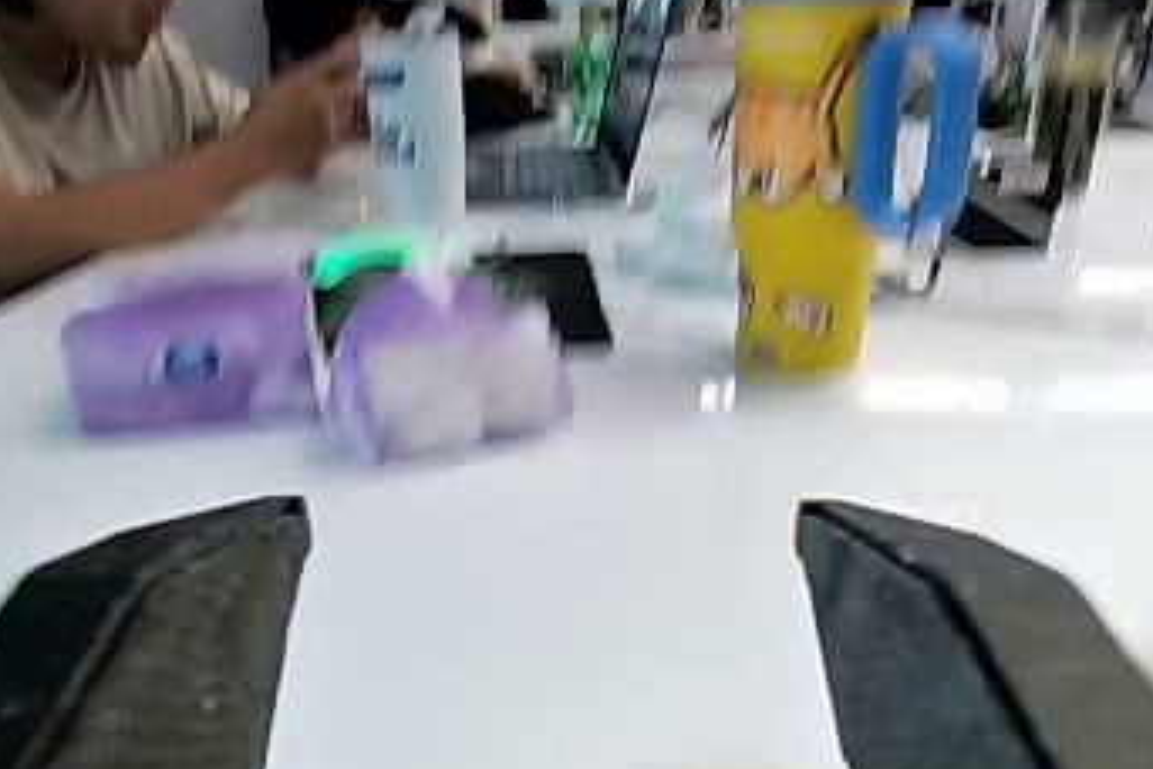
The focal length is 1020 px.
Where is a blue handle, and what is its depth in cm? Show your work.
Location: (949, 45)
Edge pixels: (906, 235), (927, 21)
Size in pixels = √((927 − 906)² + (235 − 21)²) = 215 px
Real size ≈ 9.5 cm
Depth = focal length × real size ÷ size in pixels = 1020 × 9.5 ÷ 215 = 45.1 cm
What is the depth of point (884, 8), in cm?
47.4
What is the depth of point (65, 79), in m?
1.03
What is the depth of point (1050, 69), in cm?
86.7
